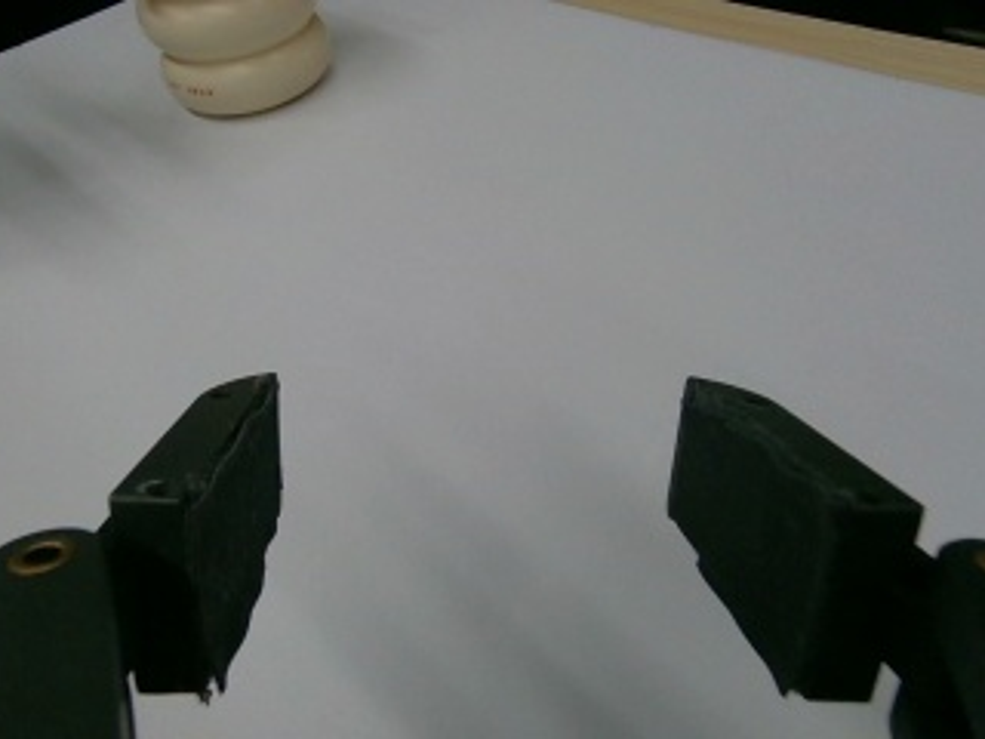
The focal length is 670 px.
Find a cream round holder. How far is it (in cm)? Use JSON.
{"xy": [247, 47], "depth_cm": 36.0}
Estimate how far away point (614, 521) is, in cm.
19.4
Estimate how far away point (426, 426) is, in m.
0.226
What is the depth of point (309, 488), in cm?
21.8
